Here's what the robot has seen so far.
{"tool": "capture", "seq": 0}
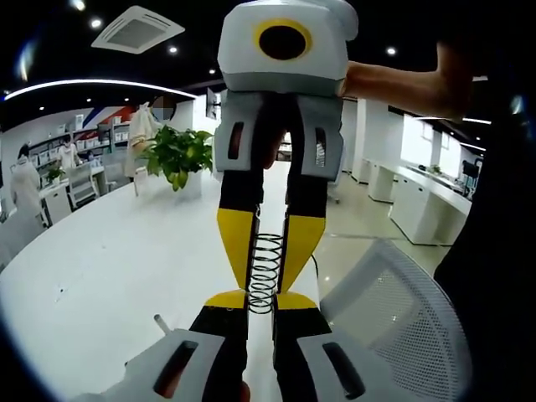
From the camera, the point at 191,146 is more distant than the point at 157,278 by 12.3 inches.
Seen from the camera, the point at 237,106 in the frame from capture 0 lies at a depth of 4.0 inches.
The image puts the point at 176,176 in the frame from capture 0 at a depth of 25.5 inches.
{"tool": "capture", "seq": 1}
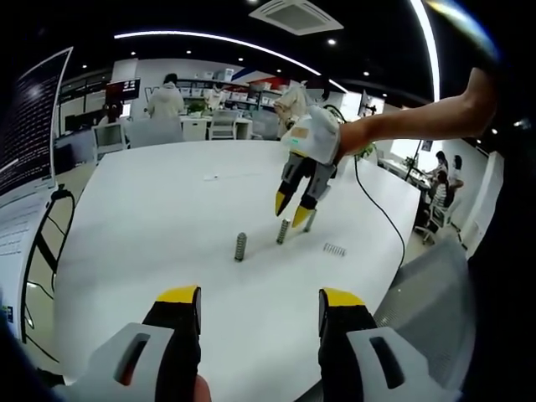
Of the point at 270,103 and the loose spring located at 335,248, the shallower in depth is the loose spring located at 335,248.
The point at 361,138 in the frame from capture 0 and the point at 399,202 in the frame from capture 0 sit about 102.1 inches from each other.
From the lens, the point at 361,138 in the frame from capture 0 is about 156.1 inches away.
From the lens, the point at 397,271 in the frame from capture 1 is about 13.4 inches away.
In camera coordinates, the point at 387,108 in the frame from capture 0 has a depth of 133.7 inches.
